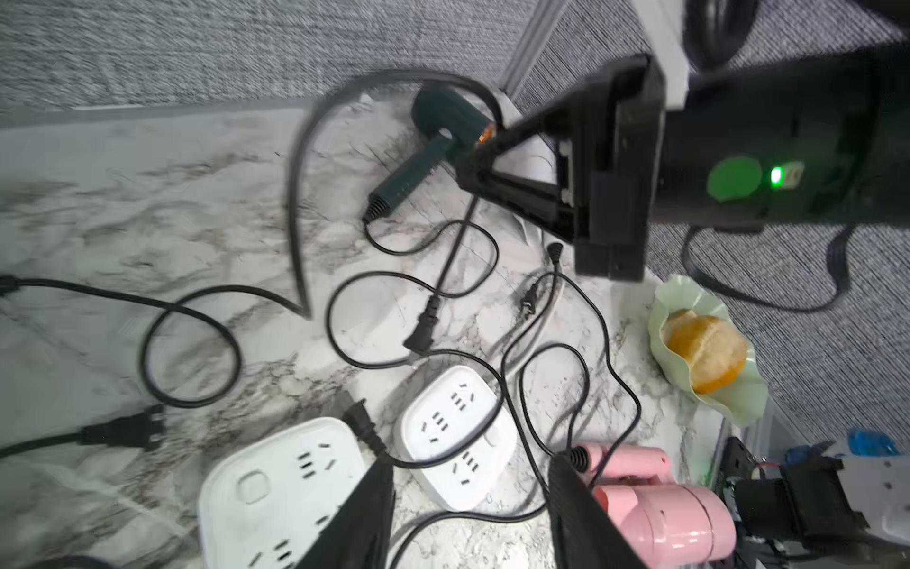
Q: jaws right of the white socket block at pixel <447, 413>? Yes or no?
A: Yes.
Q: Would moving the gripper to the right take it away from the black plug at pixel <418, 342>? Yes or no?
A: Yes.
